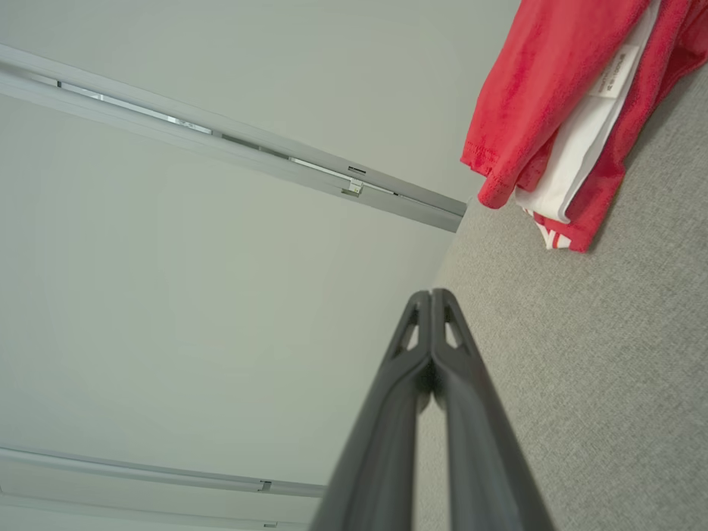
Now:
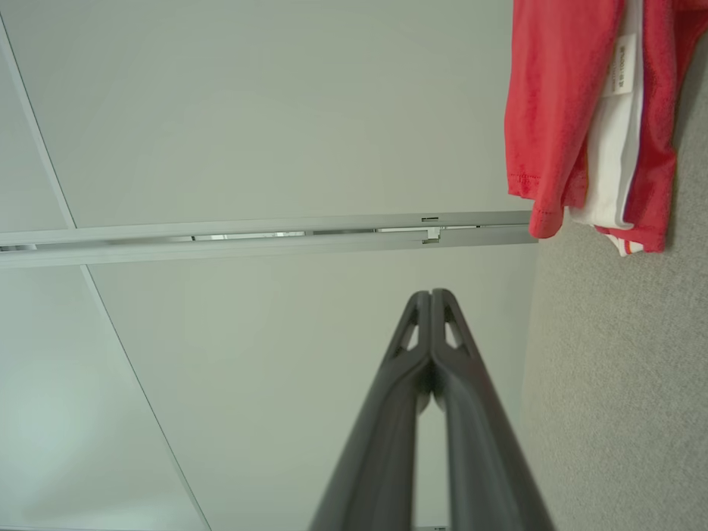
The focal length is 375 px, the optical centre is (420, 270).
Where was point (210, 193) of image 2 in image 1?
[108, 45]
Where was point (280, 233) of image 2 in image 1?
[180, 121]
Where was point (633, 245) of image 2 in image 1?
[561, 240]
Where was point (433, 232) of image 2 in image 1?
[354, 184]
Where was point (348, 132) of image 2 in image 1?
[298, 46]
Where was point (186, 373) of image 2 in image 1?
[8, 250]
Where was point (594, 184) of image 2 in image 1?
[551, 172]
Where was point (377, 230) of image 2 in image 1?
[294, 160]
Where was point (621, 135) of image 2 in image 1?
[591, 135]
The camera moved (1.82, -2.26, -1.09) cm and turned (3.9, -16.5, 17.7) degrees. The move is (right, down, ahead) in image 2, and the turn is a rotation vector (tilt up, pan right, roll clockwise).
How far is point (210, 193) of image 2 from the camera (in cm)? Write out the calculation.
Match in image 1: (108, 45)
Lens distortion: too large to triangulate
Depth by eye ≈ 71.6 cm
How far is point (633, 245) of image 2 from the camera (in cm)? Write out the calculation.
Match in image 1: (561, 240)
Lens distortion: small
Corrected for the turn = (561, 240) rotated by (-3.9, 16.5, -17.7) degrees = (684, 196)
Disparity in x = 684 − 633 = 51 px
Pixels from centre = 684 − 420 = 264 px
Depth = (focal length × move right − pixels from centre × move ahead) / disparity = (375 × 1.82 − 264 × (-1.09)) / 51 = (682.5 − (-287.76)) / 51 = 970.26 / 51 = 19.0 cm
